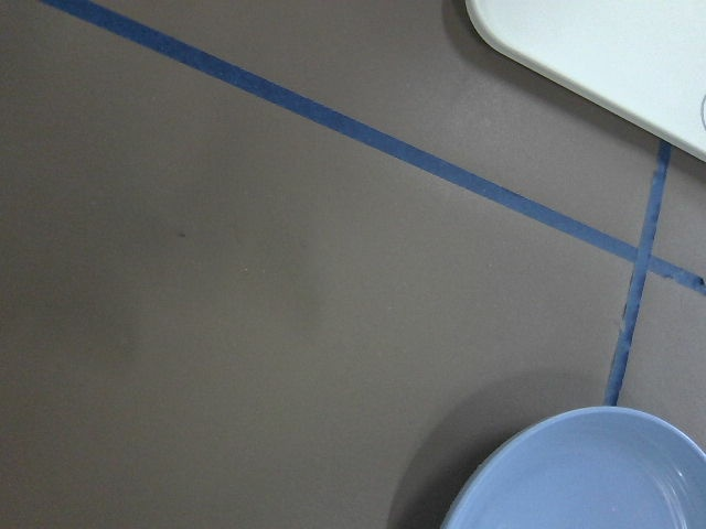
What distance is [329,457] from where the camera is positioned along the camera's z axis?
25.2 centimetres

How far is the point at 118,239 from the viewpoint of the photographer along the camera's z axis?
0.763 feet

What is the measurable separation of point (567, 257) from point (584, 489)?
13.1 cm

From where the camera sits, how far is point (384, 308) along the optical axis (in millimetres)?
266

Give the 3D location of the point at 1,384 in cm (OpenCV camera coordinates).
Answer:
(-14.8, 4.9, 21.4)

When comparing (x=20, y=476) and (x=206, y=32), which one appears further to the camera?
(x=206, y=32)

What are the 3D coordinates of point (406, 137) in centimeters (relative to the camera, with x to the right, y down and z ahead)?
(2.9, -7.1, 27.7)

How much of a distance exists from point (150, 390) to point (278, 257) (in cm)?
8.4

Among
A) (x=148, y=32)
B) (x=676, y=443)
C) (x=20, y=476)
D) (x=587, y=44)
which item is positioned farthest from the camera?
(x=587, y=44)

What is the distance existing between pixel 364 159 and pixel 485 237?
0.08m

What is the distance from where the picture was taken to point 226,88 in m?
0.25

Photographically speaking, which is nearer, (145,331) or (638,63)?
(145,331)

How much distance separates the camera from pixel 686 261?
12.85 inches

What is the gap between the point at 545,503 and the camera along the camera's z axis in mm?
278

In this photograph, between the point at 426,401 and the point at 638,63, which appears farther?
the point at 638,63

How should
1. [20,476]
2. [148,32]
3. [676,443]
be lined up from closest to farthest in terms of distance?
[20,476], [148,32], [676,443]

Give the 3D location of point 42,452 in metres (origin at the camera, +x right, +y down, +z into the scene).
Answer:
(-0.132, 0.079, 0.217)

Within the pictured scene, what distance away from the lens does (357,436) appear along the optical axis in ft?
0.84

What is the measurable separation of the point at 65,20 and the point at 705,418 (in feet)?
1.37

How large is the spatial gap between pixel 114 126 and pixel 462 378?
213 mm

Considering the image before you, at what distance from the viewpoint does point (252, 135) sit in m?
0.25

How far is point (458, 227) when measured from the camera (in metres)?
0.28

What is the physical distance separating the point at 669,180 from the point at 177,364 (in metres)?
0.31
